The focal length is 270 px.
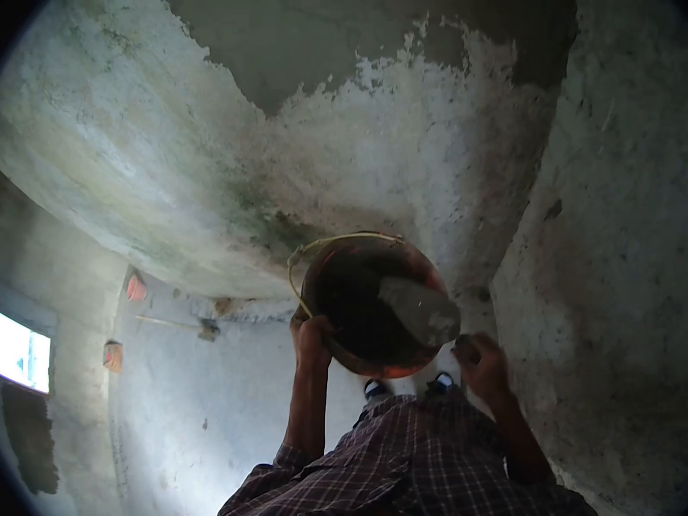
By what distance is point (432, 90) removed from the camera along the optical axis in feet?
1.239

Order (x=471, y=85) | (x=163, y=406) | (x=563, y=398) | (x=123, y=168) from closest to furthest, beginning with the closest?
(x=471, y=85) → (x=563, y=398) → (x=123, y=168) → (x=163, y=406)

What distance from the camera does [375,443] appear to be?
0.960ft

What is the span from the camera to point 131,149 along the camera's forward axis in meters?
0.493

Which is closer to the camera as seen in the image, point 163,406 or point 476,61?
point 476,61

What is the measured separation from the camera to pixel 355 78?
377 millimetres

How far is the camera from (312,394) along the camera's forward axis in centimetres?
38.0

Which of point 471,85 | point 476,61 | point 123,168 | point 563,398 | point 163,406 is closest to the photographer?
point 476,61

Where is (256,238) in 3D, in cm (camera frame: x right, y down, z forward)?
(-31.5, -7.0, 91.9)

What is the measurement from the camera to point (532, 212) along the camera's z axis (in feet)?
1.930

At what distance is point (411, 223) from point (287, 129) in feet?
1.478

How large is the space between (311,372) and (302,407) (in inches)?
2.46

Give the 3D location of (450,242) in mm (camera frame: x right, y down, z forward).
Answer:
(359, -55, 849)

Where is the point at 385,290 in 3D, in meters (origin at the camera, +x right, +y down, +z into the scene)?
(0.071, 0.055, 0.447)

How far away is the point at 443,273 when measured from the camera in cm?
109.4

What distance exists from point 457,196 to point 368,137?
0.296m

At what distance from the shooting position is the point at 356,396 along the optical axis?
1.272 meters

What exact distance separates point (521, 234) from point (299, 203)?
682 millimetres

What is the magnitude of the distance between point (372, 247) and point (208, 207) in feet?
1.774

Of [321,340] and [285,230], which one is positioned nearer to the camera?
[321,340]

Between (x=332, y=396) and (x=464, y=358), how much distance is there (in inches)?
43.73

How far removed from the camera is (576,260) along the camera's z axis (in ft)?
1.252
